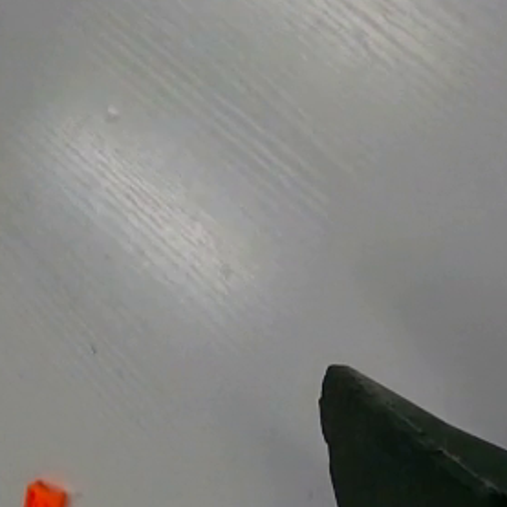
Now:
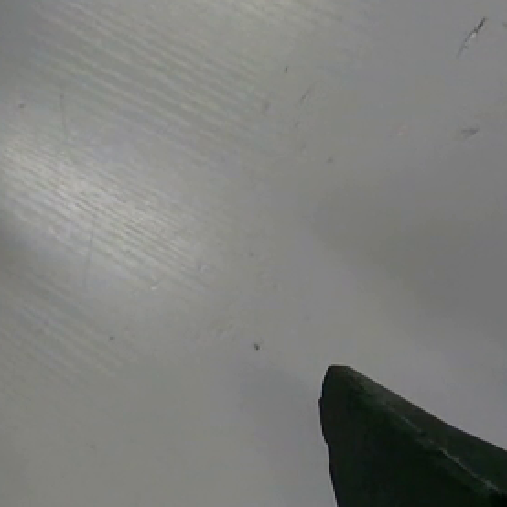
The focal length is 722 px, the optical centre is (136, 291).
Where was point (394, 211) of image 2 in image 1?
out of view
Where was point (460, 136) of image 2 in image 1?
out of view
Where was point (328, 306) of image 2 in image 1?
out of view
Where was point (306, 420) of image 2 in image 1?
out of view
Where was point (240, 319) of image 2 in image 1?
out of view
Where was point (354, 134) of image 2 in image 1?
out of view
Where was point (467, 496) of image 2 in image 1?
on the gripper
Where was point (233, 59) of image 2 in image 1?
out of view
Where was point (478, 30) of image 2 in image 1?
out of view
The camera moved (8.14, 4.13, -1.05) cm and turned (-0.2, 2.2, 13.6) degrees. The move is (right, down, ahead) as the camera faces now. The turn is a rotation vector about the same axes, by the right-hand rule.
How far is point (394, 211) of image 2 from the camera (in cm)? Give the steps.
In image 1: out of view, so can't triangulate
Depth ≈ 23.3 cm
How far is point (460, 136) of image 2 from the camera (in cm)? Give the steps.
In image 1: out of view, so can't triangulate
Depth ≈ 22.0 cm
